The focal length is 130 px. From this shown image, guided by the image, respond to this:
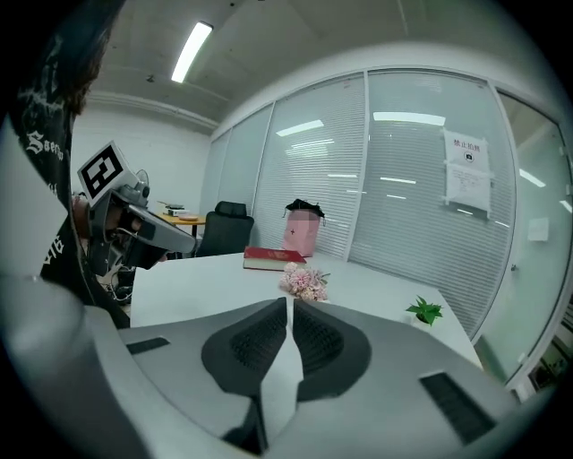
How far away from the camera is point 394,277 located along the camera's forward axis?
0.67 metres

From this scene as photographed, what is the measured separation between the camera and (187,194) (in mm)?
2692

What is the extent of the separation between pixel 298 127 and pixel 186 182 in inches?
114.40

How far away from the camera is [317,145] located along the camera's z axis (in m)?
1.03

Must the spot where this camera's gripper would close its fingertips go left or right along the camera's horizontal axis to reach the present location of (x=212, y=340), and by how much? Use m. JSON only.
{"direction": "left", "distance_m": 0.029}

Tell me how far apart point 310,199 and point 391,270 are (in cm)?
78.0

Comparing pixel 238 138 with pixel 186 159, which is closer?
pixel 238 138

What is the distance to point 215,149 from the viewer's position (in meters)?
2.50

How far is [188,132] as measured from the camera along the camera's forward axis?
2.41 m

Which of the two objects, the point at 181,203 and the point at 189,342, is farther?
the point at 181,203

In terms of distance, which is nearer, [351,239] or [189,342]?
[189,342]

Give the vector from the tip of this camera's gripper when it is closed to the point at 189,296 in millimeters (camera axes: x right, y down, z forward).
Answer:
(-256, 121, 185)

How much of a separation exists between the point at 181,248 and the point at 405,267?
40.11 inches

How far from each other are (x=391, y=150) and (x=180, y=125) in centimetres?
417.3

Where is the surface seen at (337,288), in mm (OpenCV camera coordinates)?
(192, 228, 497)

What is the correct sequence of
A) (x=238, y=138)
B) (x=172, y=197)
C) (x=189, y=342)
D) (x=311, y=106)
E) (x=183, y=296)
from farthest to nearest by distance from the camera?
(x=172, y=197) → (x=238, y=138) → (x=311, y=106) → (x=183, y=296) → (x=189, y=342)

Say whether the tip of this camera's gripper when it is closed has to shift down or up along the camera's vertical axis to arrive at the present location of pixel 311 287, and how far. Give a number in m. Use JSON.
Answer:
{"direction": "down", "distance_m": 0.115}

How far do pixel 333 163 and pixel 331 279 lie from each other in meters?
0.83

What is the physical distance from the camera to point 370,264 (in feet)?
2.64

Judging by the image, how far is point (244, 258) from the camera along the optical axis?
1.742 feet

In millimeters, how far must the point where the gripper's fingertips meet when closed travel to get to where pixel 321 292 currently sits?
313

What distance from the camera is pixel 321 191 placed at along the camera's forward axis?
1014 mm

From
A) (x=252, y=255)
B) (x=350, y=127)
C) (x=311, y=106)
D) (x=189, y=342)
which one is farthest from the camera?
(x=311, y=106)

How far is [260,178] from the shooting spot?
146.8 centimetres

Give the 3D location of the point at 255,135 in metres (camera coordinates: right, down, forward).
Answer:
(-0.445, -1.277, 1.578)

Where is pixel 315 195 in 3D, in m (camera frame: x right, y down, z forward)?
(0.214, -0.277, 1.045)

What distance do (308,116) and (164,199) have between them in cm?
330.5
